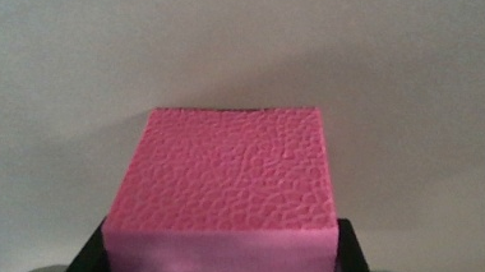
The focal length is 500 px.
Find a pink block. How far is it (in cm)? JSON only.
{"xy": [221, 231], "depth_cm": 12.3}
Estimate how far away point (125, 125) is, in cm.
18.2
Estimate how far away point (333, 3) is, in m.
0.158
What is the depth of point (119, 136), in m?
0.184
